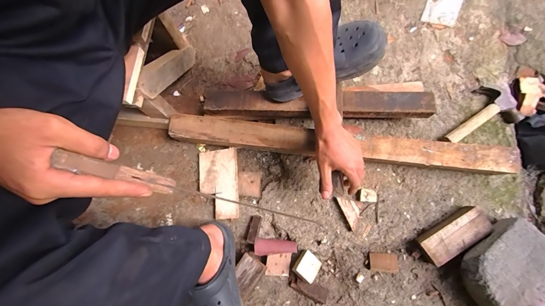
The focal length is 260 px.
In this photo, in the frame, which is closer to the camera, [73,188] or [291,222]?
[73,188]

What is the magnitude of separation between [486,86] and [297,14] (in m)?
0.665

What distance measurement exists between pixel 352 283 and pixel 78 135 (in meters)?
0.620

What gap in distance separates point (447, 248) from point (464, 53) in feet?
1.772

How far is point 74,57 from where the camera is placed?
370 millimetres

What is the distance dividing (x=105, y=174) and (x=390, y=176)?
61.9 cm

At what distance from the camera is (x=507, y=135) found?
0.681m

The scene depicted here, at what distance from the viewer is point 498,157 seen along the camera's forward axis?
57.9 centimetres

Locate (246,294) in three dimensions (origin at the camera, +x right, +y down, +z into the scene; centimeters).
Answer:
(-5.6, 30.9, 56.3)

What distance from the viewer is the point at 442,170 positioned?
653 mm

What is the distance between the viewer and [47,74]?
351 mm

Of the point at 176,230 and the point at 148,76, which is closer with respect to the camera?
the point at 176,230

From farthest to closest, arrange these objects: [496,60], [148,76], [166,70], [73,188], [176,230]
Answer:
[496,60], [166,70], [148,76], [176,230], [73,188]

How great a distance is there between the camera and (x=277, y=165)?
0.688 metres

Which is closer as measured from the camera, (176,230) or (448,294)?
(176,230)

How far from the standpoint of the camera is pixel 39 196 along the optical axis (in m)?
0.214

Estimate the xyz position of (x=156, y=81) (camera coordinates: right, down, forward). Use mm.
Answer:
(-256, -157, 567)

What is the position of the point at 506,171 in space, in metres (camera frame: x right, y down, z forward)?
(0.526, 0.041, 0.579)

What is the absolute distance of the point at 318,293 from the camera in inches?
23.24

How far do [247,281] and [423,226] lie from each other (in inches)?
17.31

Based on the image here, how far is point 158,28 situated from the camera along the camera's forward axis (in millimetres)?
607

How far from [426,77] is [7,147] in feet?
2.789

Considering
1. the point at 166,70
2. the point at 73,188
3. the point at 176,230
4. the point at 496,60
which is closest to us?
the point at 73,188
